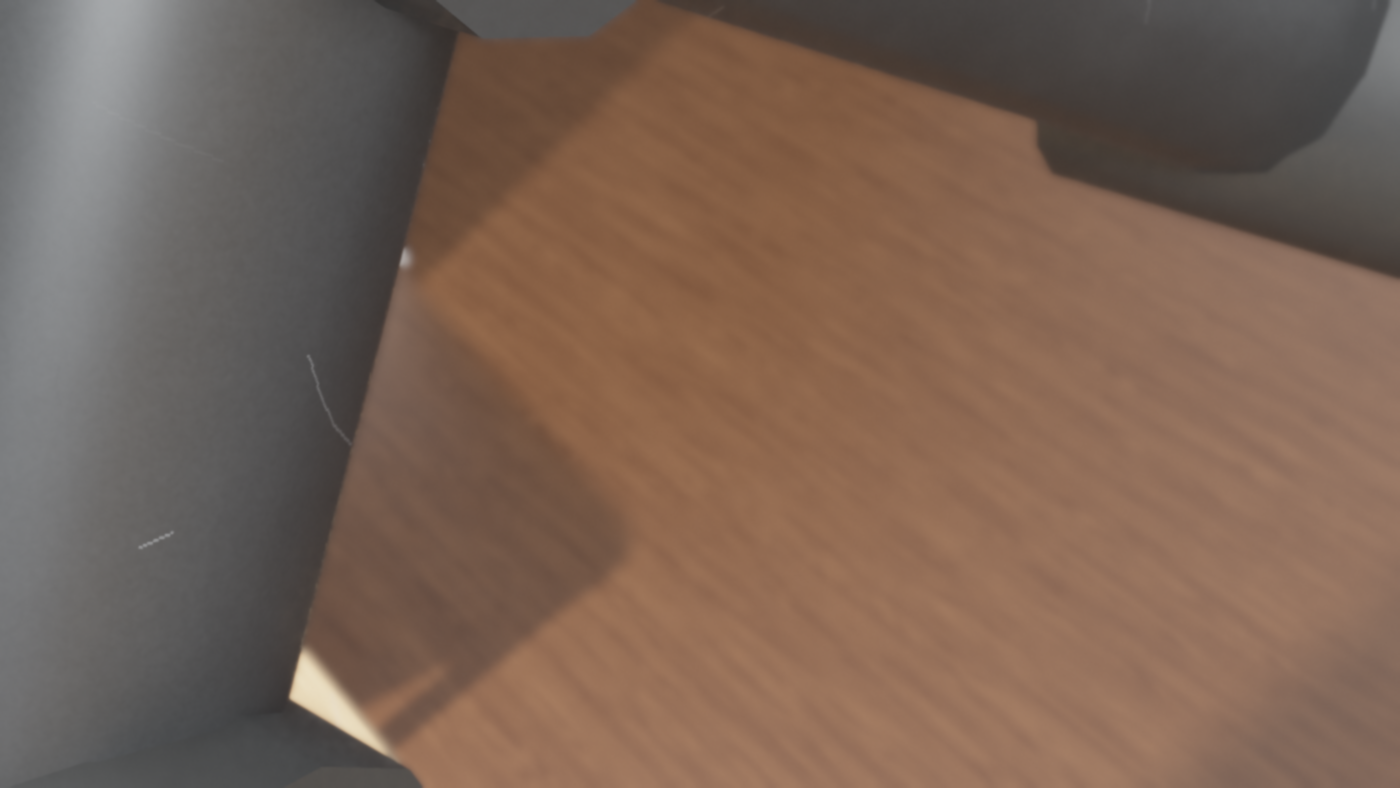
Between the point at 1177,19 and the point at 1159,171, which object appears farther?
the point at 1159,171

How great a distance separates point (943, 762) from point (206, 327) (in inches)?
55.87

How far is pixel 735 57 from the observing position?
2489mm

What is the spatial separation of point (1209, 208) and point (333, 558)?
4.932 ft

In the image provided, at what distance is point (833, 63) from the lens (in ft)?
8.080

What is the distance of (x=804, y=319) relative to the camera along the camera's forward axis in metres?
2.002

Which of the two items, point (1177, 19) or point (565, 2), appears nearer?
point (565, 2)

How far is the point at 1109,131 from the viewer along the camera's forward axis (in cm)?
28.1

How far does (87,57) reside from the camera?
0.146 m

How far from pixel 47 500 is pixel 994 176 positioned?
2.137 meters

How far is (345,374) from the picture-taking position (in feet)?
0.569

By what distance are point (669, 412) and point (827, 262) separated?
34.4cm

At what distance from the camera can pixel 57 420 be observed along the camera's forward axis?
153 millimetres

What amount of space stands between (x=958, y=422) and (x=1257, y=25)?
1.605m

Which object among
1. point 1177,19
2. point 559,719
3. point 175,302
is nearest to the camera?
point 175,302

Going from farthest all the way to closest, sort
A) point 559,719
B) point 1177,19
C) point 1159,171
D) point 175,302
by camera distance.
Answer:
point 559,719
point 1159,171
point 1177,19
point 175,302

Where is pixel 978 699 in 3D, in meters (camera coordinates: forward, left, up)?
(1.556, -0.268, -0.294)

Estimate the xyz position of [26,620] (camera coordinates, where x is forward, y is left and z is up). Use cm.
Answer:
(15.8, 6.6, -2.2)

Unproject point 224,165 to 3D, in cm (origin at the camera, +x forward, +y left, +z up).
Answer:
(15.2, 4.5, 2.1)

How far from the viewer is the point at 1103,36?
24.2 cm

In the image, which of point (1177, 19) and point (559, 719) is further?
point (559, 719)

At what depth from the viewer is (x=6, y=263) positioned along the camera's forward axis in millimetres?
150

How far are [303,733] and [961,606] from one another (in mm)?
1506
